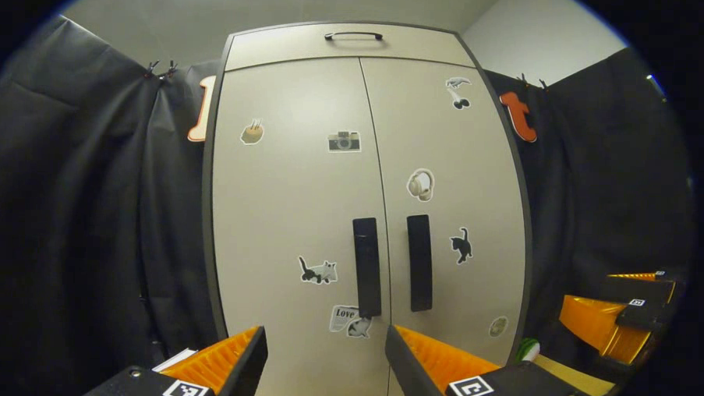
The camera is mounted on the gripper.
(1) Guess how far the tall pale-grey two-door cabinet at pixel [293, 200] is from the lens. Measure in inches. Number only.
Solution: 13
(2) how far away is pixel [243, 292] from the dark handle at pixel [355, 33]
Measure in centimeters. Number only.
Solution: 56
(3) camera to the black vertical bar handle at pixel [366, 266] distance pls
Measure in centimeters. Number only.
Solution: 29
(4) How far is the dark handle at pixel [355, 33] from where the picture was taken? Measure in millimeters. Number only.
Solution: 400
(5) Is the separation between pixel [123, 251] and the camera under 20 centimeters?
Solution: No.
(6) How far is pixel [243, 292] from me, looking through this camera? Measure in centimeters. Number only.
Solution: 29
